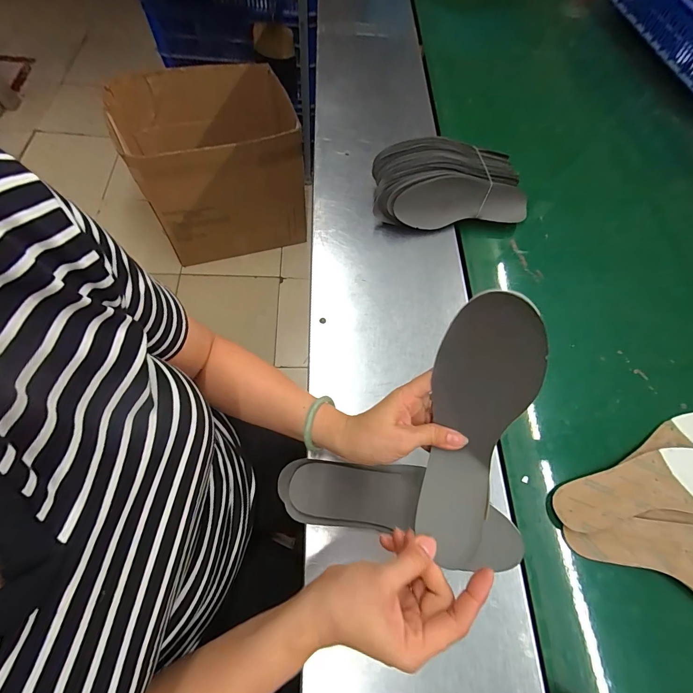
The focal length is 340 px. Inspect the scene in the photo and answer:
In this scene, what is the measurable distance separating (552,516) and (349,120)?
0.781 meters

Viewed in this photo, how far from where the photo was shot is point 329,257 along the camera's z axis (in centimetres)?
54.9

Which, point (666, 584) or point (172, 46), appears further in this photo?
point (172, 46)

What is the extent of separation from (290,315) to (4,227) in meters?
1.189

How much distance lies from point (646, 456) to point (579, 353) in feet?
0.530

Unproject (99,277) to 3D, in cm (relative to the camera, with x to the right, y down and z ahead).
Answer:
(-15.1, -4.2, 21.0)

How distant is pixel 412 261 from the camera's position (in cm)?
56.3

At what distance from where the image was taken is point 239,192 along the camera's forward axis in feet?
3.900

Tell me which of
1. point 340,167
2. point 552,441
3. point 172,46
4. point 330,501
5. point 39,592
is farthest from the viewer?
point 172,46

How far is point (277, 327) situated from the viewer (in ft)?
4.392

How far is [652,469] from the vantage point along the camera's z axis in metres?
0.453

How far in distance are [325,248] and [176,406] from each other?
37.8 centimetres

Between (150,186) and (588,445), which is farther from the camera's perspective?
(150,186)

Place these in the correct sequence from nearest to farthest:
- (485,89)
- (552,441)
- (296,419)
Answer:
(296,419), (552,441), (485,89)

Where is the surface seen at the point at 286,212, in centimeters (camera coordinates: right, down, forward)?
(-24.2, -54.1, 137.9)

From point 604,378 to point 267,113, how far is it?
131.4 centimetres

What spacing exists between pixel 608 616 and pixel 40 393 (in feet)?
1.929

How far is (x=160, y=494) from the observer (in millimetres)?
241

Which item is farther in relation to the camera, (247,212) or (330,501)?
(247,212)

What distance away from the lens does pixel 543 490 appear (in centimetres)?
44.3

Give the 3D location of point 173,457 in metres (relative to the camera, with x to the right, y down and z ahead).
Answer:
(-0.127, 0.081, 0.251)

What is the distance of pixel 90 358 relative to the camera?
0.657 ft

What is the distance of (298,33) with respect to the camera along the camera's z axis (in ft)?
4.013
